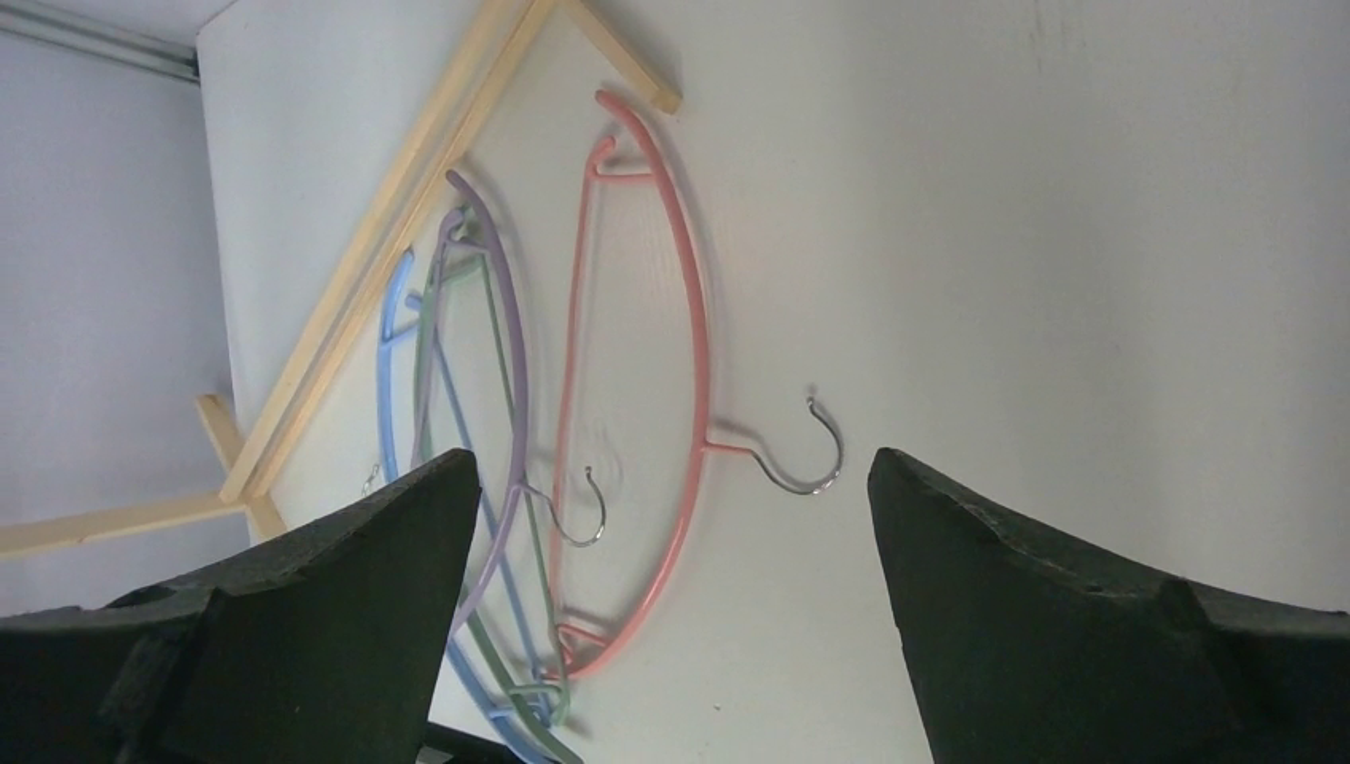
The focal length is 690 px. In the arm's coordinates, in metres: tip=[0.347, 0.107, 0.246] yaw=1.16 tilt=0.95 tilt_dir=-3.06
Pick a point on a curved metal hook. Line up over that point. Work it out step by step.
Curved metal hook: at (803, 489)
Spot straight below the gripper: (931, 378)
Gap right in the picture ≈ -0.068 m
Gap up in the picture ≈ -0.066 m
Picture right, in the arm's axes = (cos(yaw), sin(yaw)) = (cos(1.16), sin(1.16)) = (0.399, 0.917)
Picture up, in the arm's axes = (-sin(yaw), cos(yaw)) = (-0.917, 0.399)
Move = gap right × picture right + gap up × picture up = -0.068 × (0.399, 0.917) + (-0.066) × (-0.917, 0.399) = (0.033, -0.089) m
Target = tip + move = (0.347, 0.107) + (0.033, -0.089) = (0.380, 0.018) m
Distance to move = √(0.033² + (-0.089)²) = 0.095 m
Lined up before moving (within 0.02 m)? 0.095 ≥ 0.02, so no
